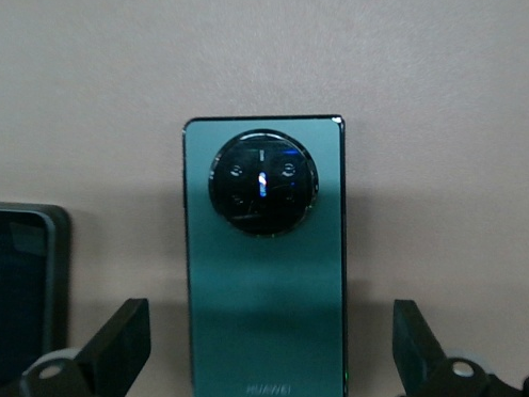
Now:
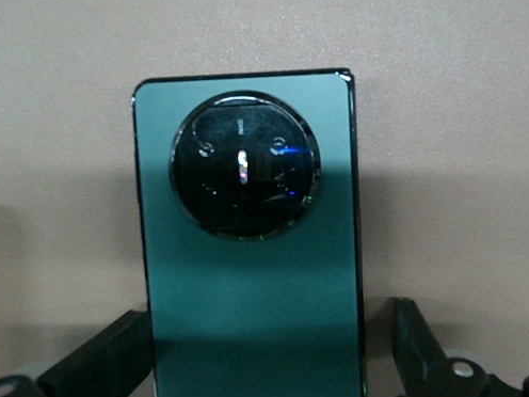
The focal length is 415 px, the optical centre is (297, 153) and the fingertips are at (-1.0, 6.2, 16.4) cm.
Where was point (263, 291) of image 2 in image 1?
[272, 276]
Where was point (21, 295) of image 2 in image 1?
[100, 279]
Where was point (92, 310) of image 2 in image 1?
[151, 291]
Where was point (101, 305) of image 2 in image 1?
[158, 288]
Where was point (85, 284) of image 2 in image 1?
[146, 271]
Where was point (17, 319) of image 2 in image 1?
[96, 297]
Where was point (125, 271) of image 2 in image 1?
[175, 262]
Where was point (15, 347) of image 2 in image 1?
[94, 319]
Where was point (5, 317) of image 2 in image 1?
[88, 296]
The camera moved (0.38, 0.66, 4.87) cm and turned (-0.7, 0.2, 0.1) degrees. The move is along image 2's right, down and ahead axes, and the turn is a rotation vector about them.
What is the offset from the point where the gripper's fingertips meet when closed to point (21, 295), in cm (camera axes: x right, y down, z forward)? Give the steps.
In image 1: (100, 279)
Lens distortion: small
With the camera's turn undone = (100, 279) rotated by (0.7, -0.2, -0.1) degrees = (99, 274)
Parallax in x = 99 - 21 = 78 px
Pixels from centre = 99 - 297 = -198 px
Depth = (focal length * move right - pixels from centre * move ahead) / parallax = (415 * 0.38 - (-198) * 4.87) / 78 = (157.7 - (-964.26)) / 78 = 1121.96 / 78 = 14.4 cm
Right of the camera = (x - centre x) * depth / focal length = (21 - 297) * 14.4 / 415 = -9.6 cm
Down from the camera = (y - centre y) * depth / focal length = (295 - 153) * 14.4 / 415 = 4.9 cm
Offset = (right, down, depth) - fingertips = (-9.6, 4.9, 14.4) - (-1.0, 6.2, 16.4) = (-8.6, -1.3, -2.0) cm
Between the fingers? no
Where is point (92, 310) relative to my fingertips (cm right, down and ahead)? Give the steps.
In image 1: (151, 291)
Lens distortion: small
With the camera's turn undone = (151, 291) rotated by (0.7, -0.2, -0.1) degrees = (150, 286)
Parallax in x = 150 - 92 = 58 px
Pixels from centre = 150 - 297 = -147 px
Depth = (focal length * move right - pixels from centre * move ahead) / parallax = (415 * 0.38 - (-147) * 4.87) / 58 = (157.7 - (-715.89)) / 58 = 873.59 / 58 = 15.1 cm
Right of the camera ≈ -7.6 cm
Down from the camera ≈ 5.8 cm
Offset = (right, down, depth) - fingertips = (-7.6, 5.8, 15.1) - (-1.0, 6.2, 16.4) = (-6.6, -0.4, -1.3) cm
Between the fingers? no
